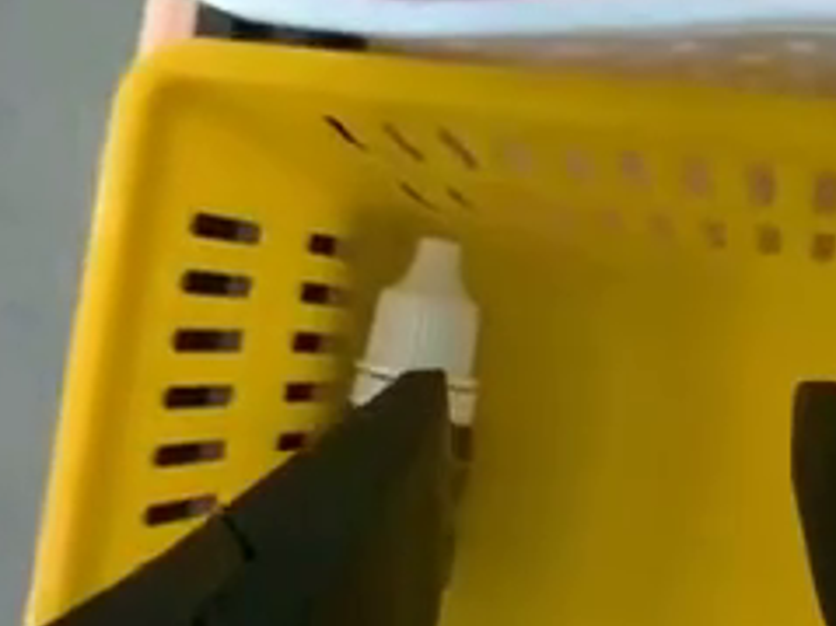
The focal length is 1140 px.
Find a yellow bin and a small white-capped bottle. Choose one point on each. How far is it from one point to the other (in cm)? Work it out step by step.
Yellow bin: at (655, 389), depth ≈ 15.9 cm
Small white-capped bottle: at (418, 326), depth ≈ 15.9 cm
Difference in the image plane ≈ 3.4 cm
Depth difference = 15.9 - 15.9 = 0.0 cm
Total distance = √(difference in the image plane² + depth difference²) = √(3.4² + 0.0²) = 3.4 cm
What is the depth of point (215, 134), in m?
0.133
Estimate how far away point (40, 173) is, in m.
1.187
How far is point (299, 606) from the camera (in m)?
0.064
